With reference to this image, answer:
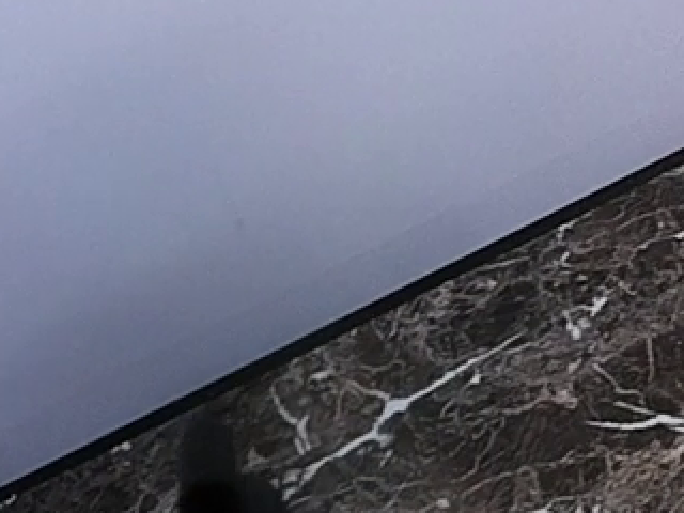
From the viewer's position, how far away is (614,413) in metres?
0.433

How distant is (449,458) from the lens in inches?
17.62

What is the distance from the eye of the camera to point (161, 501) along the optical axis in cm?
49.1

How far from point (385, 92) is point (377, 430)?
22.8 cm

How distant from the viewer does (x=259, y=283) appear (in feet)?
1.798

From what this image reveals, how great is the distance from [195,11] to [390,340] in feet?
0.883

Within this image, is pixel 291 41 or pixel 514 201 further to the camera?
pixel 514 201

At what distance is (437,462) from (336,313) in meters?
0.175

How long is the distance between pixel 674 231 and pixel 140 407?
449 millimetres

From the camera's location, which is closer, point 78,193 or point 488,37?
point 78,193

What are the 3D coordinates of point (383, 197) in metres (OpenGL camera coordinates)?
(0.031, 0.043, -0.542)

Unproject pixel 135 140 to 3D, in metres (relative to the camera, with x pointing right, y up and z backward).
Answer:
(-0.130, 0.076, -0.454)

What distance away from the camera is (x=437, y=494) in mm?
431

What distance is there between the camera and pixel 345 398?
50.9 centimetres

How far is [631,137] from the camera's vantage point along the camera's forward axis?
58.9 centimetres

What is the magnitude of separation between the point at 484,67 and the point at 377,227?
144 millimetres

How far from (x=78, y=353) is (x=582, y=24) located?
1.488 ft

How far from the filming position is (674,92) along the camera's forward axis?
22.72 inches

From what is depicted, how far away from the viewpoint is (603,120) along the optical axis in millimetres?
569

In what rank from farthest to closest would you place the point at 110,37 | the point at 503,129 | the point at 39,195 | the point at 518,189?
the point at 518,189 > the point at 503,129 > the point at 39,195 > the point at 110,37

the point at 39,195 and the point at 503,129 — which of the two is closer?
the point at 39,195

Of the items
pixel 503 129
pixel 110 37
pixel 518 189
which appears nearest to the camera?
pixel 110 37

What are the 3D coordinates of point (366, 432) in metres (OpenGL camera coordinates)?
(0.017, -0.118, -0.482)
